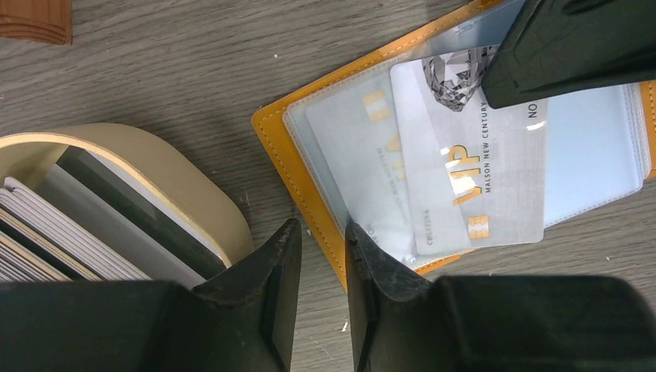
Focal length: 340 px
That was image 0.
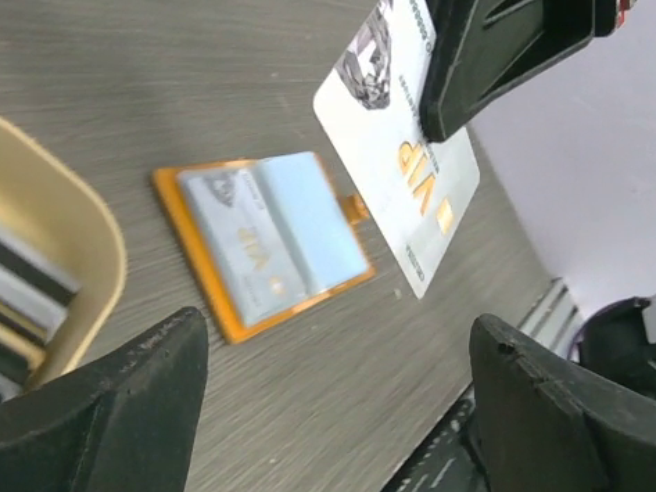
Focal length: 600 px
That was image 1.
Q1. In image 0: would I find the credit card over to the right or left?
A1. Right.

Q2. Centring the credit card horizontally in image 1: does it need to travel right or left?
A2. Right.

